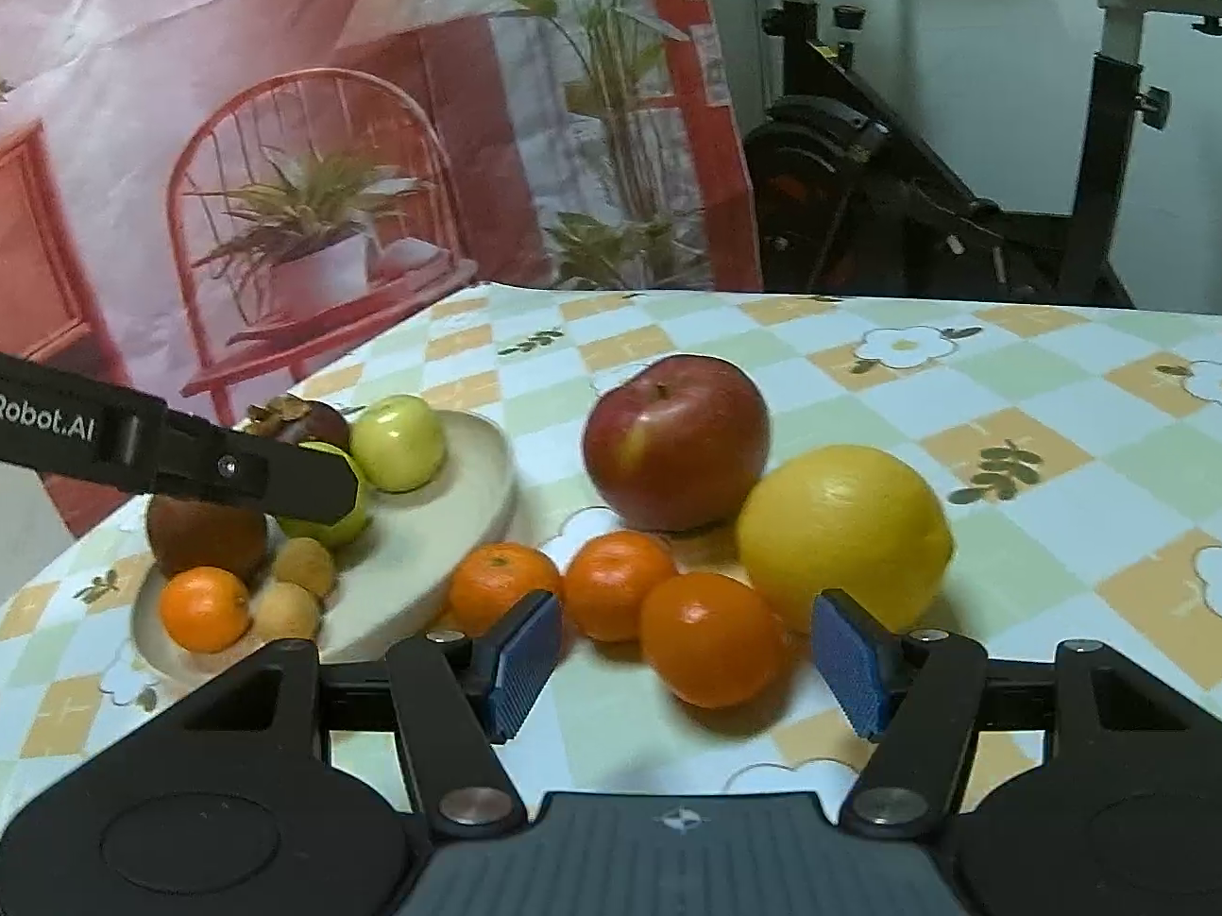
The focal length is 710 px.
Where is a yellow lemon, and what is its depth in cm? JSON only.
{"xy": [840, 517], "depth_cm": 17.9}
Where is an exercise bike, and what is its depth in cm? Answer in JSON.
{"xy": [857, 206], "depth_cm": 112.7}
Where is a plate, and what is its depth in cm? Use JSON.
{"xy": [395, 568], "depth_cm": 27.1}
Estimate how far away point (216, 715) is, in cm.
6.5
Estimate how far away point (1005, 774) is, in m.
0.145
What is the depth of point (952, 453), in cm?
27.6
